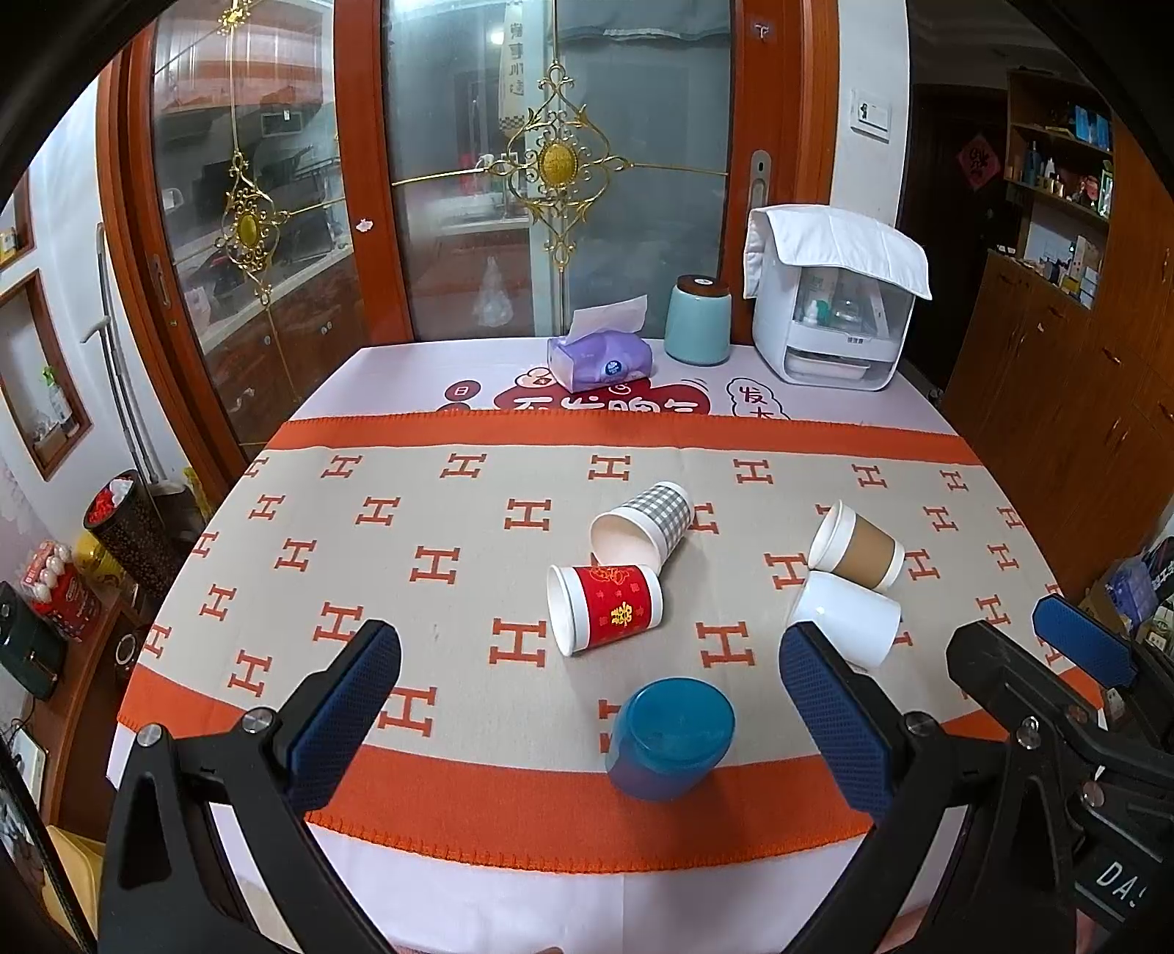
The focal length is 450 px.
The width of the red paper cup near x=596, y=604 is 5.9 cm.
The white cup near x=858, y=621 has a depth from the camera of 30.9 cm.
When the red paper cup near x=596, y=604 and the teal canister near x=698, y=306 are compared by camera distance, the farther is the teal canister.
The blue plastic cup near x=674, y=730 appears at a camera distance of 21.5 cm.
